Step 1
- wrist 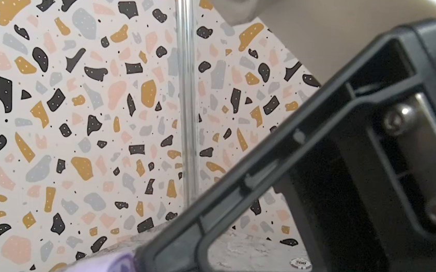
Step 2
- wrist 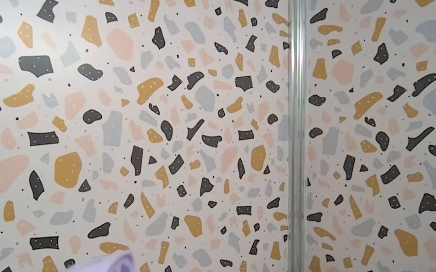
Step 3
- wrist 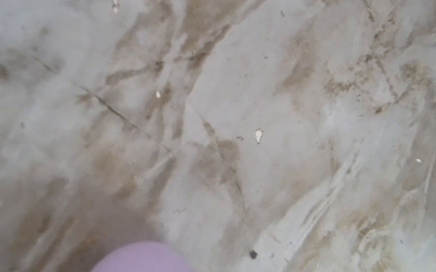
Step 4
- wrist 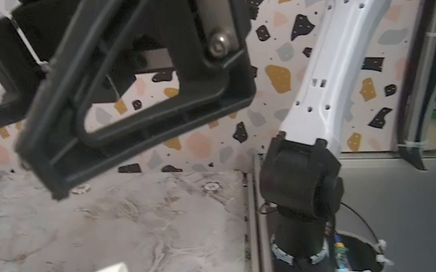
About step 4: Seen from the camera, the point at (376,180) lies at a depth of 0.657 m.
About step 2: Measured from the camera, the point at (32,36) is 0.606 m away.
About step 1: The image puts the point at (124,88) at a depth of 0.827 m.
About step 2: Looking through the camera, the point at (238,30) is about 0.907 m away.
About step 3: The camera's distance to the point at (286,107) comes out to 0.128 m.
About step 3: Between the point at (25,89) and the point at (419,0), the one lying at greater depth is the point at (419,0).
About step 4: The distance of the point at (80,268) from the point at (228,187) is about 0.302 m.
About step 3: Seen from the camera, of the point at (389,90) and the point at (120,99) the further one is the point at (389,90).
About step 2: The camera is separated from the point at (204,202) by 0.839 m.
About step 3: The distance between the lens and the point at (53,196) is 0.088 m.
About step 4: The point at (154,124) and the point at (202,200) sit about 0.518 m from each other.
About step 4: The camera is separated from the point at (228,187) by 0.650 m.
